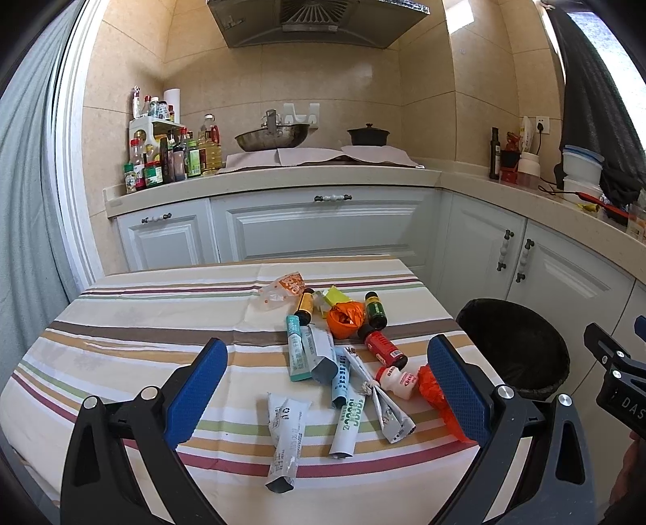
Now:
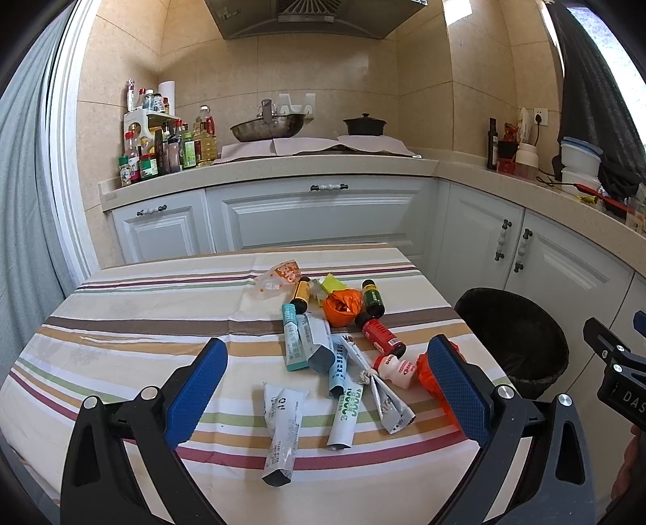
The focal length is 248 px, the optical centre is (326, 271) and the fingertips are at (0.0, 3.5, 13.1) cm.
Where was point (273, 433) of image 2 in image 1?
[277, 441]
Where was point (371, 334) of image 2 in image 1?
[373, 346]
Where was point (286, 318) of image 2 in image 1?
[290, 329]
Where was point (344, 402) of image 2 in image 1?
[346, 413]
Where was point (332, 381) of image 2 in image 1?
[334, 392]
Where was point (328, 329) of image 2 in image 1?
[331, 340]
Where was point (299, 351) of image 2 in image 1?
[303, 362]
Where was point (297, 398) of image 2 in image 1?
[300, 408]
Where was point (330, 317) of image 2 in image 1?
[334, 328]
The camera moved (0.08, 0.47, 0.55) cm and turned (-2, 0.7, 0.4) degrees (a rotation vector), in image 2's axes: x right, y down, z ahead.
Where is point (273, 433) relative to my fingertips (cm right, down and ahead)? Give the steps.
Same point in image 1: (277, 441)
Lens distortion: too large to triangulate
Depth by eye ≈ 16.7 cm
Right of the camera ≈ -4.3 cm
Down from the camera ≈ 13.1 cm
From the fingertips = (right, down, depth) - fingertips = (-4.3, 13.1, 16.7) - (0.0, 3.5, 13.1) = (-4.3, 9.6, 3.6) cm
Between the fingers? no
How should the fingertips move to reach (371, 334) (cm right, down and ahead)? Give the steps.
Same point in image 1: (373, 346)
Lens distortion: small
With the camera's turn undone = (373, 346) rotated by (2, -0.7, -0.4) degrees = (370, 336)
Parallax in y = 336 - 334 = 2 px, too small to triangulate
Depth by eye ≈ 26.0 cm
Right of the camera ≈ 4.9 cm
Down from the camera ≈ 6.9 cm
From the fingertips = (right, down, depth) - fingertips = (4.9, 6.9, 26.0) - (0.0, 3.5, 13.1) = (4.9, 3.4, 12.9) cm
Between the fingers? no
